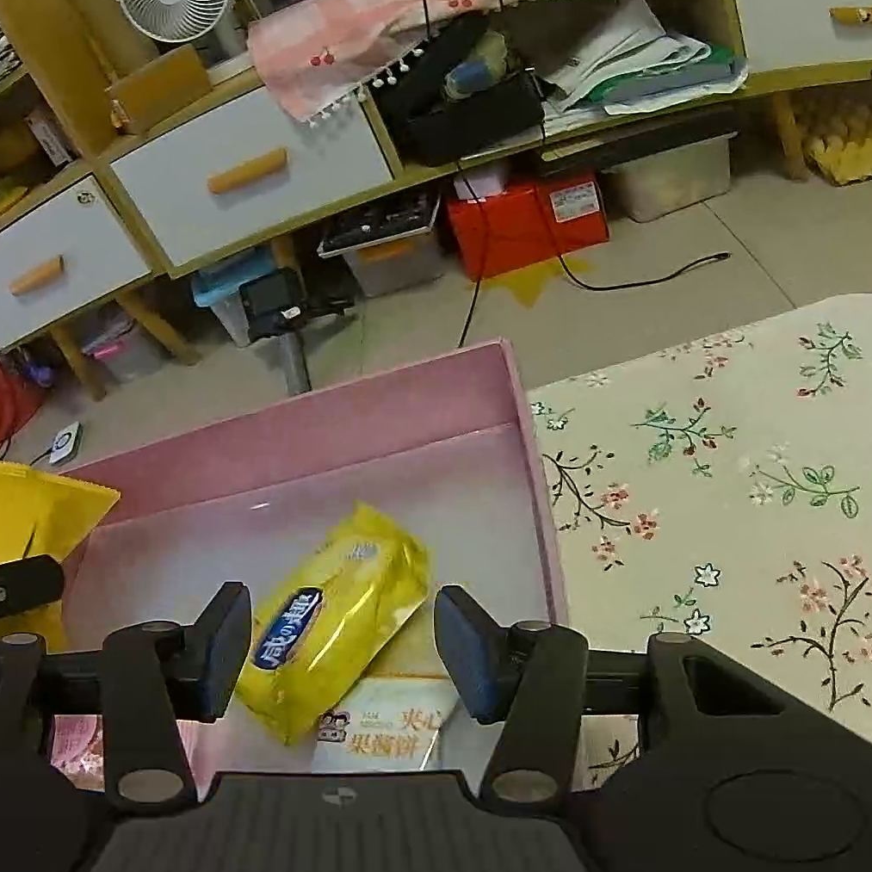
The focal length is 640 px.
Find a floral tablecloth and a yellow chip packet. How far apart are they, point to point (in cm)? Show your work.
Floral tablecloth: pixel (812, 491), depth ≈ 18.8 cm
Yellow chip packet: pixel (339, 612), depth ≈ 20.8 cm
Offset in the image plane ≈ 17.7 cm
Depth offset = 20.8 − 18.8 = 2.0 cm
Straight-line distance = √(offset in the image plane² + depth offset²) = √(17.7² + 2.0²) = 17.8 cm
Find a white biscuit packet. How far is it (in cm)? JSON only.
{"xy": [390, 733], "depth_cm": 18.1}
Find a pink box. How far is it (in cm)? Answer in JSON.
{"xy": [339, 423], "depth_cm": 28.0}
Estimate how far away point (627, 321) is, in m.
0.755
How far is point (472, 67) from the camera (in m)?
0.689
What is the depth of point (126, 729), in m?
0.066
